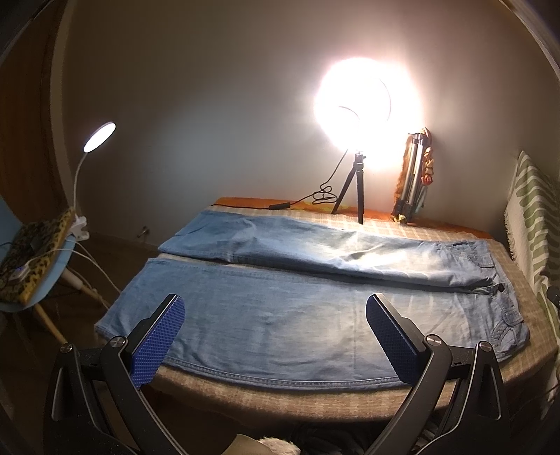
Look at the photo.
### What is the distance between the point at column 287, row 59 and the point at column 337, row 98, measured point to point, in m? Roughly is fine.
Approx. 0.22 m.

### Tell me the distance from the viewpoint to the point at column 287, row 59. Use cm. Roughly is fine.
Approx. 50 cm.

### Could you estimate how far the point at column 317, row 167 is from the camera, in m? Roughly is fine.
Approx. 0.67 m.

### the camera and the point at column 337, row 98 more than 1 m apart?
Nope.

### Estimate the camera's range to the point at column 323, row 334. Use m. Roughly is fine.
Approx. 0.31 m.

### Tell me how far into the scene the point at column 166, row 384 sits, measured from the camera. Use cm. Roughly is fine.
Approx. 23 cm.

